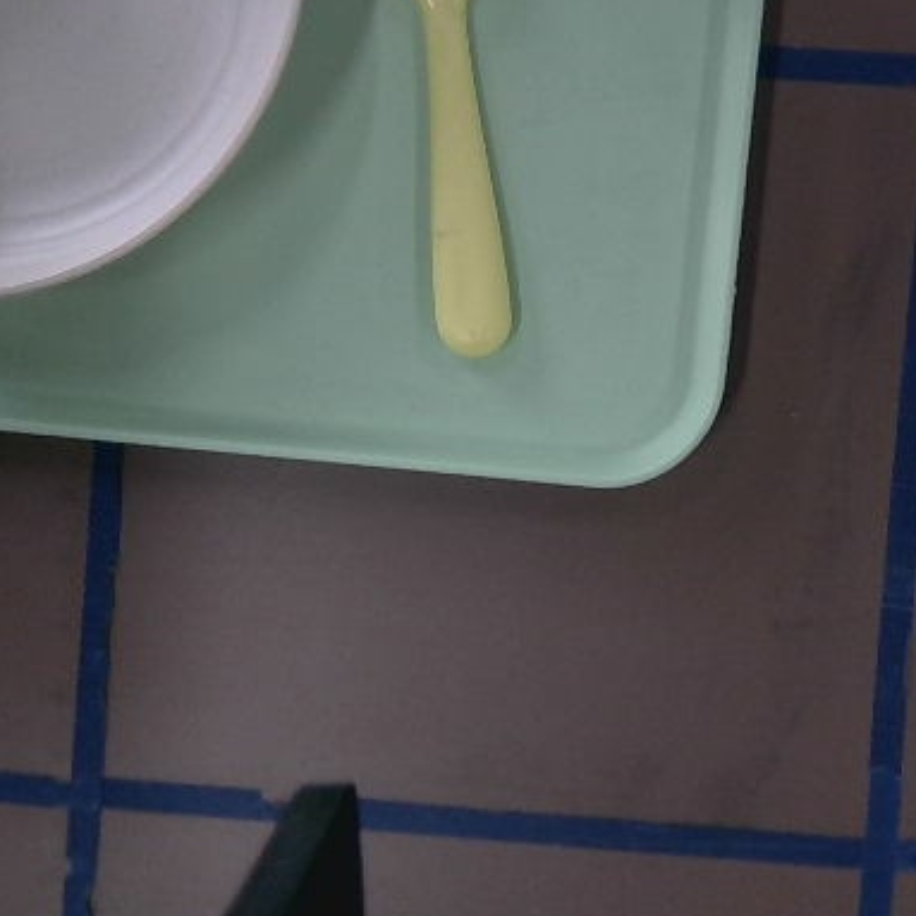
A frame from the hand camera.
With respect to the fingers, the pale-green rectangular tray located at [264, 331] is located on the left.
To point straight at the pale-green rectangular tray, the robot's hand shifts in its camera picture up.
Along the gripper's pointing direction, the pale-green rectangular tray lies ahead of the fingertips by 0.175 m.
